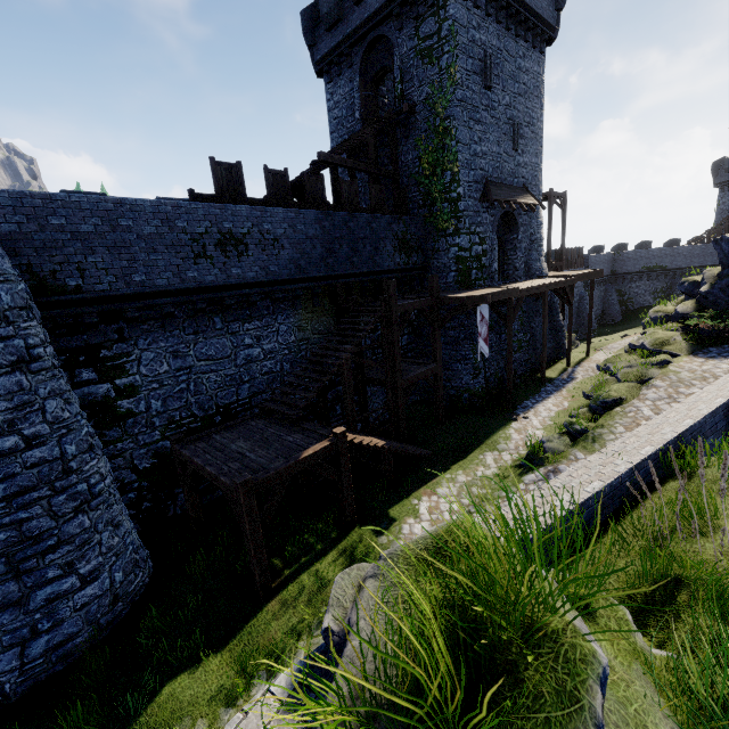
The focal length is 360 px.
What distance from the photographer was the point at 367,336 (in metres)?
18.4

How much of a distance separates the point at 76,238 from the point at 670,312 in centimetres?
2755

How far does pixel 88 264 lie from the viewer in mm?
9609

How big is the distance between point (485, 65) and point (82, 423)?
22.9 meters

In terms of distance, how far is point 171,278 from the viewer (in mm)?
11102

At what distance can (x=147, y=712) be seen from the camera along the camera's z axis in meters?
6.68

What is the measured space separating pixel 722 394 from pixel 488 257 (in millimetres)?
15154

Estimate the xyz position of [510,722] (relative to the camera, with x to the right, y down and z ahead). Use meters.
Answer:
(0.69, 1.69, 1.72)

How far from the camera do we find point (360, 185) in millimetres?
23047

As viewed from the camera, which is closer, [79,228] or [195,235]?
[79,228]

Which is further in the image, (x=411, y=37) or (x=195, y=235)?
(x=411, y=37)

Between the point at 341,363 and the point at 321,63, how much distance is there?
21199 millimetres

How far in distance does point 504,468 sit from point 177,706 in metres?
11.0

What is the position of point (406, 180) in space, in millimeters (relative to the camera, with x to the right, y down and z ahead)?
(2326, -10291, 20391)

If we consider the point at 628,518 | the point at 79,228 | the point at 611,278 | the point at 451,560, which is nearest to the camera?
the point at 451,560

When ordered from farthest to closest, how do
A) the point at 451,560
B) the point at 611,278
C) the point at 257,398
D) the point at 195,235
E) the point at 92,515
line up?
1. the point at 611,278
2. the point at 257,398
3. the point at 195,235
4. the point at 92,515
5. the point at 451,560

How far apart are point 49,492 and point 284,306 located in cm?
929

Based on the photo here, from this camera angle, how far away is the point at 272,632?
8109 millimetres

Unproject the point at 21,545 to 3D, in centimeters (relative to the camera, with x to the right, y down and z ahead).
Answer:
(-698, 367, 741)

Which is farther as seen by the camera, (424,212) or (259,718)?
(424,212)

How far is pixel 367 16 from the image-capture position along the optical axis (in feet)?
63.0

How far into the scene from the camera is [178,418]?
12156 mm

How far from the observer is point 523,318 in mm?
23469
